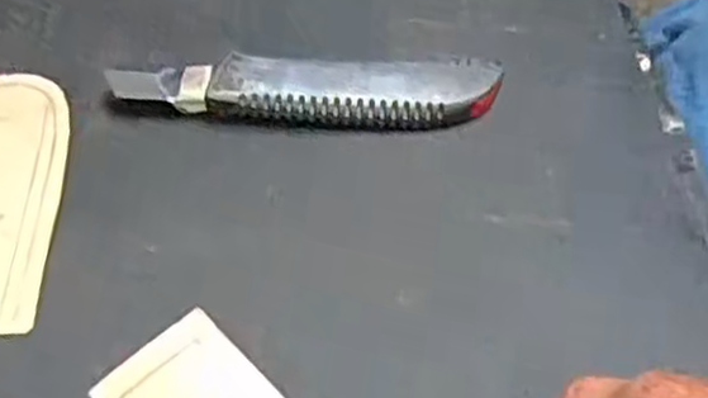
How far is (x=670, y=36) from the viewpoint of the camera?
0.505 meters

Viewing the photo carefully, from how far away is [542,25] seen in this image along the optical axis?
0.446 meters

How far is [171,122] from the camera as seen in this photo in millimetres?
390

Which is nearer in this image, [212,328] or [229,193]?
[212,328]

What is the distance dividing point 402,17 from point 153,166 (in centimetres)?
15.2

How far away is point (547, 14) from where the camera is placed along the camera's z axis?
1.489 ft

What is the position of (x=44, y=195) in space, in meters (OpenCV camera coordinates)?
(-0.123, -0.001, 0.356)

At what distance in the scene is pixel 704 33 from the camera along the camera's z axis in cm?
48.0

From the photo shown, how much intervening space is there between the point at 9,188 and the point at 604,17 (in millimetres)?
296

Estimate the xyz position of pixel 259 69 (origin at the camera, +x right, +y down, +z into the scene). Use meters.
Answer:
(-0.041, -0.056, 0.387)

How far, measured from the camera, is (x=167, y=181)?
0.369 metres

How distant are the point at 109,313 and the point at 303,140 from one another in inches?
4.40

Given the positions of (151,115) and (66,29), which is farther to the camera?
(66,29)

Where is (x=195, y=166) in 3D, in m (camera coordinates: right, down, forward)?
(-0.066, -0.013, 0.374)

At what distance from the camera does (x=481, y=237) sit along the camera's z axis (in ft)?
1.162

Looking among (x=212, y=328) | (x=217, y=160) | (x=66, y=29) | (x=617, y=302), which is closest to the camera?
(x=212, y=328)

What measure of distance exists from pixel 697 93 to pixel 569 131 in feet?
0.329

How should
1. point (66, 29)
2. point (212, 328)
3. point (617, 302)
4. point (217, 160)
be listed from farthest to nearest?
point (66, 29) > point (217, 160) > point (617, 302) > point (212, 328)

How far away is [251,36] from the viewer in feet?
1.452

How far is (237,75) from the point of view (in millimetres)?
386

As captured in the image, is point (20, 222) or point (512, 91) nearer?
point (20, 222)

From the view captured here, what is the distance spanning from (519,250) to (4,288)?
193 mm

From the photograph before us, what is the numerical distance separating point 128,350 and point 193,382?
30 mm
